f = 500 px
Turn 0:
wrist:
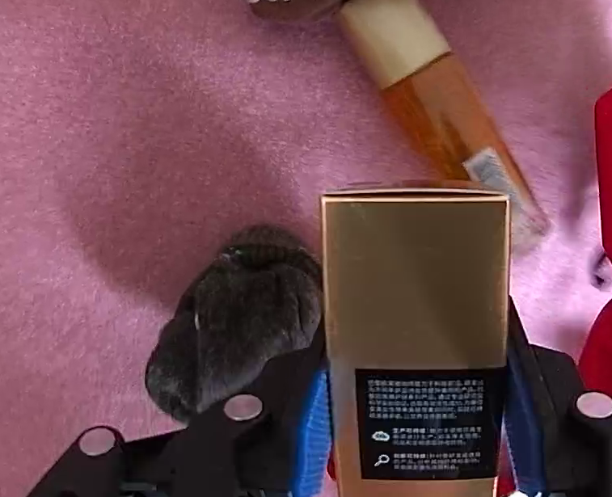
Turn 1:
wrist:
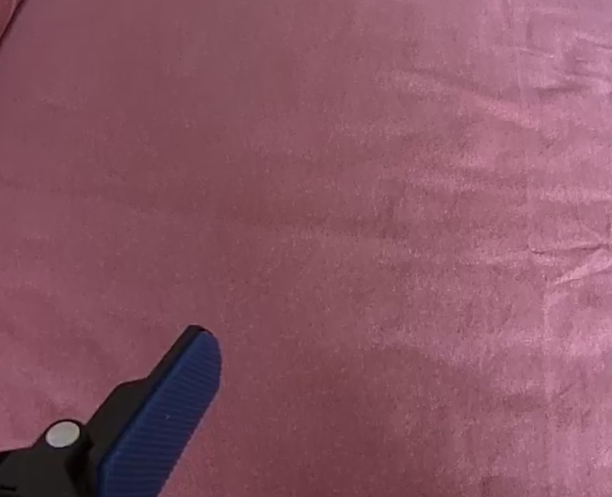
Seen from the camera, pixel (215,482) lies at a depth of 14 inches.
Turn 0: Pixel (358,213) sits 3 inches from the camera.
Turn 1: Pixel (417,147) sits 18 inches from the camera.
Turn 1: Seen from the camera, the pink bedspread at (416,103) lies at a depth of 19 inches.
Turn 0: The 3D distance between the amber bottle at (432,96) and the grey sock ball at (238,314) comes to 4 inches.
